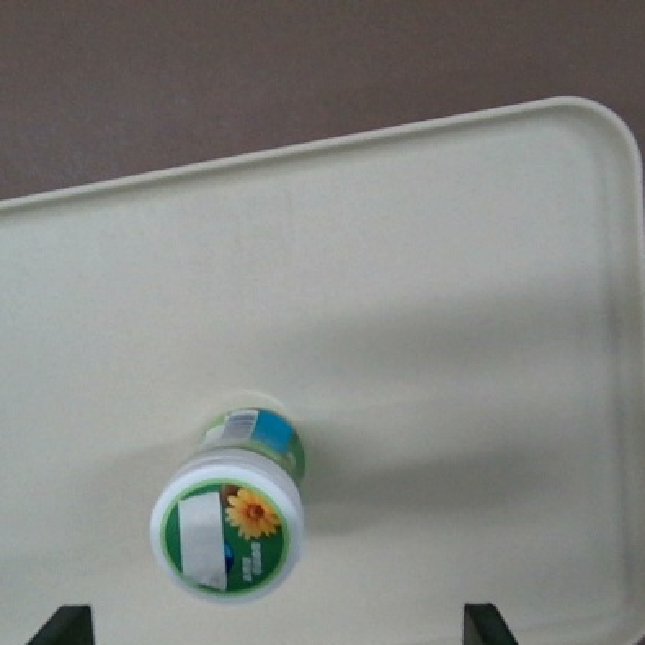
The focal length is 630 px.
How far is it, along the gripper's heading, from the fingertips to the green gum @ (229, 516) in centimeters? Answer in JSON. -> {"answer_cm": 6.6}
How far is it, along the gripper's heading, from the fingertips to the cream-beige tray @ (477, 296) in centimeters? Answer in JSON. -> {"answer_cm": 14.2}
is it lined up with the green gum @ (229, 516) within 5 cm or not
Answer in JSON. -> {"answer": true}
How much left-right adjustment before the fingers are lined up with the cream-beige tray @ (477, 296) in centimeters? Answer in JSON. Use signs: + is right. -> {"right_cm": 8.0}
